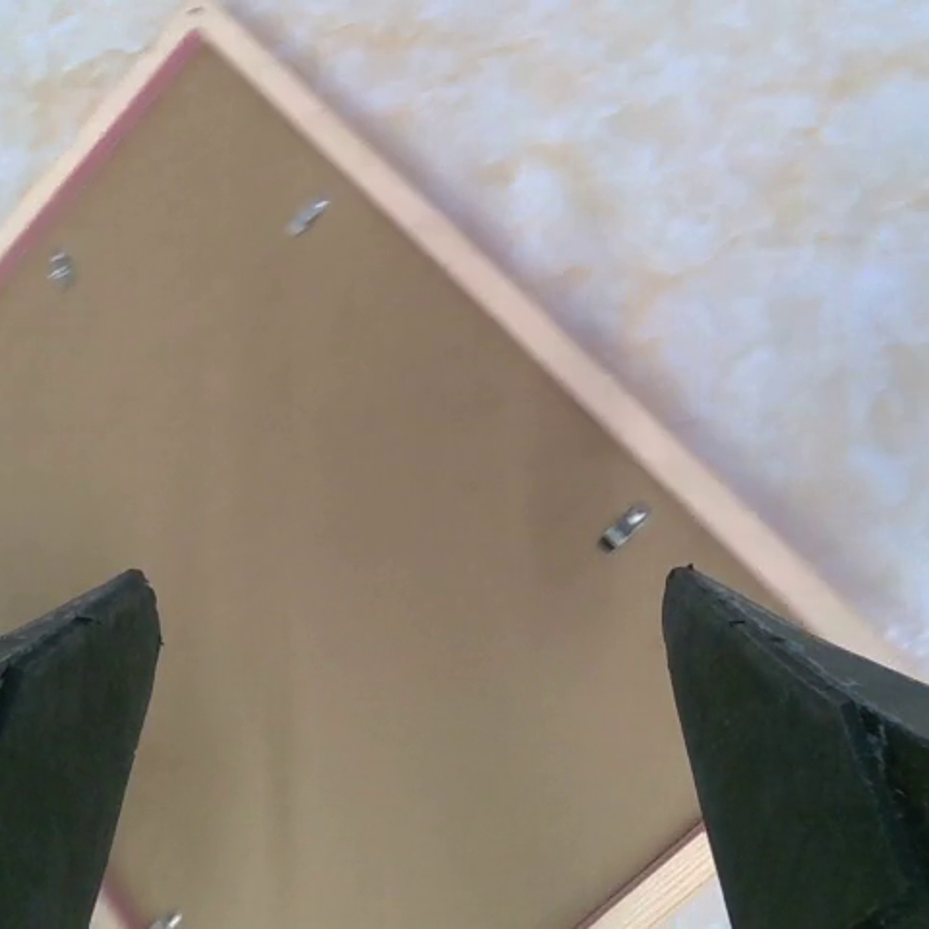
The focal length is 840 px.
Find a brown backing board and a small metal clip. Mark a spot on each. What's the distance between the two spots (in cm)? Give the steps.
Brown backing board: pixel (264, 417), depth ≈ 38.9 cm
Small metal clip: pixel (633, 517), depth ≈ 33.8 cm
Difference across the image ≈ 16.5 cm
Depth difference = 38.9 - 33.8 = 5.1 cm
Straight-line distance = √(difference across the image² + depth difference²) = √(16.5² + 5.1²) = 17.3 cm
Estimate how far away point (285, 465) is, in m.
0.38
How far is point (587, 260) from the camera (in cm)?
35.2
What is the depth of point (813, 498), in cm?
32.0
